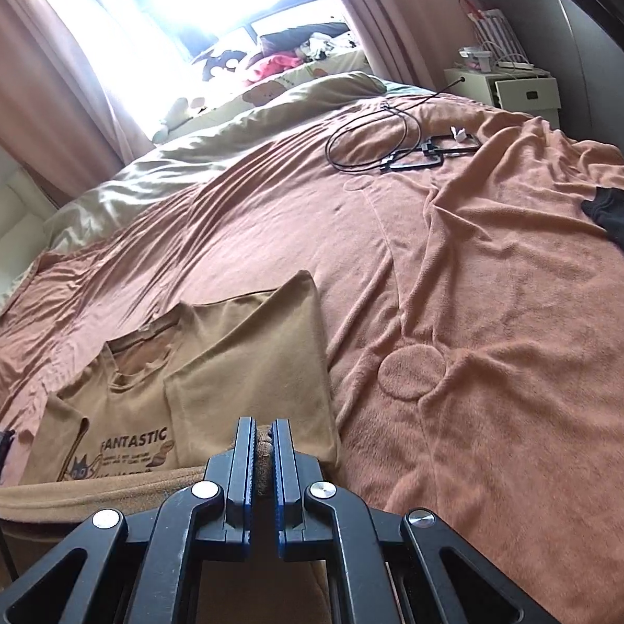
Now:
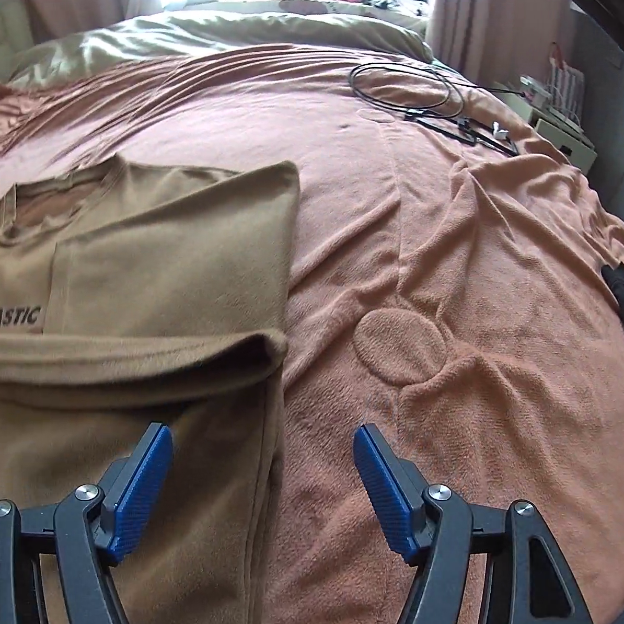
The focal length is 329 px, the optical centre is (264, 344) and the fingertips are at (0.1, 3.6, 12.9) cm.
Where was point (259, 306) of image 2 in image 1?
[309, 381]
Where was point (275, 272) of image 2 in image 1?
[314, 356]
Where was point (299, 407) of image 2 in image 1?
[352, 437]
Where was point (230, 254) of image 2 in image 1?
[284, 354]
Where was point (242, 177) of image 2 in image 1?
[277, 294]
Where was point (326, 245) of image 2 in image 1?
[346, 322]
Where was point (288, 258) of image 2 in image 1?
[322, 343]
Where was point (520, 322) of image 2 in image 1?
[506, 308]
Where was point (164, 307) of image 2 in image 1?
[252, 402]
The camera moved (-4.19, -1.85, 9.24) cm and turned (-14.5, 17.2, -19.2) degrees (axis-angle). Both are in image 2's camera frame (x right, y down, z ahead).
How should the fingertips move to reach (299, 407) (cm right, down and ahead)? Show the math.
In image 1: (352, 437)
Lens distortion: small
Without the rotation = (352, 437) rotated by (14.5, -17.2, 19.2) degrees = (231, 357)
Parallax in x = 231 - 299 = -68 px
Pixels from centre = 231 - 264 = -33 px
Depth = (focal length * move right - pixels from centre * move ahead) / parallax = (329 * (-4.19) - (-33) * 9.24) / (-68) = (-1378.51 - (-304.92)) / (-68) = -1073.59 / (-68) = 15.8 cm
Right of the camera = (x - centre x) * depth / focal length = (299 - 264) * 15.8 / 329 = 1.7 cm
Down from the camera = (y - centre y) * depth / focal length = (407 - 344) * 15.8 / 329 = 3.0 cm
Offset = (right, down, depth) - fingertips = (1.7, 3.0, 15.8) - (0.1, 3.6, 12.9) = (1.6, -0.6, 2.9) cm
Between the fingers? no
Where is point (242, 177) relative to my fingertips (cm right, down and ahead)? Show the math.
In image 1: (277, 294)
Lens distortion: large, but it mostly cancels out here
Without the rotation = (277, 294) rotated by (14.5, -17.2, 19.2) degrees = (208, 192)
Parallax in x = 208 - 242 = -34 px
Pixels from centre = 208 - 264 = -56 px
Depth = (focal length * move right - pixels from centre * move ahead) / parallax = (329 * (-4.19) - (-56) * 9.24) / (-34) = (-1378.51 - (-517.44)) / (-34) = -861.07 / (-34) = 25.3 cm
Right of the camera: about -1.9 cm
Down from the camera: about -14.1 cm
Offset = (right, down, depth) - fingertips = (-1.9, -14.1, 25.3) - (0.1, 3.6, 12.9) = (-2.0, -17.7, 12.4) cm
Between the fingers? no
